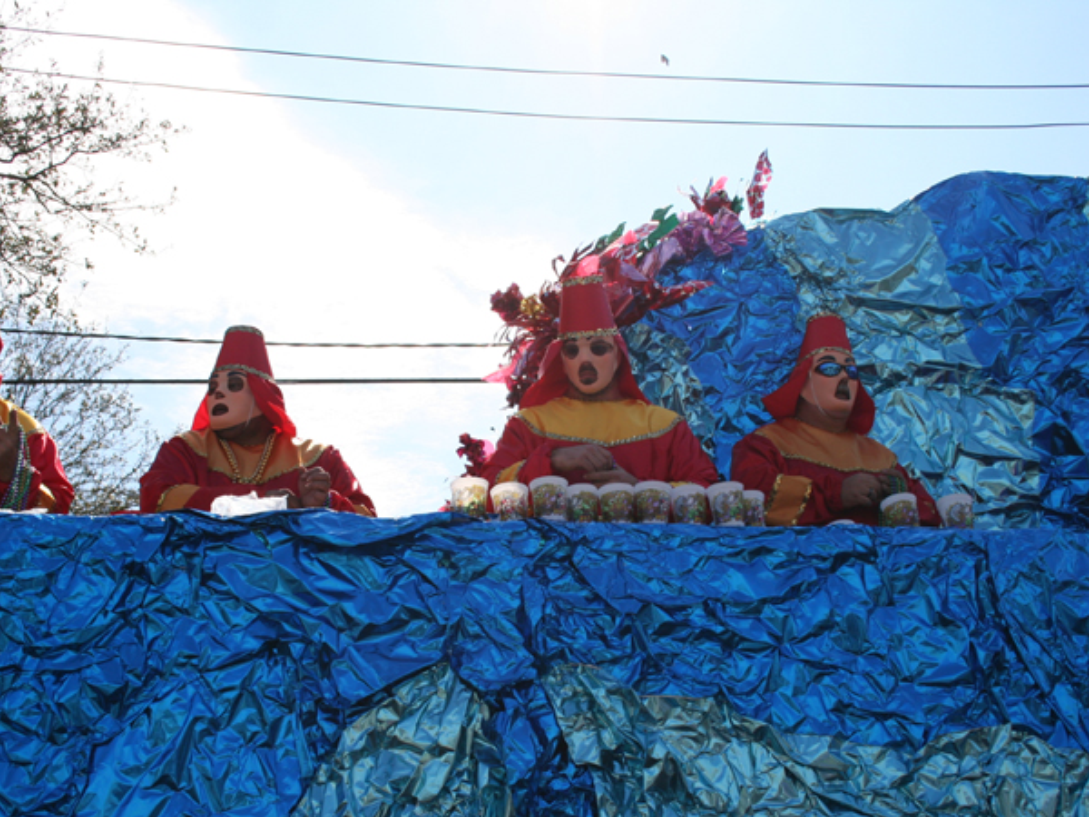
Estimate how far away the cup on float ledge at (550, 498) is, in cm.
258.6
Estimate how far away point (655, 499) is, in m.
2.645
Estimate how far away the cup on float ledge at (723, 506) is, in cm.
264.6
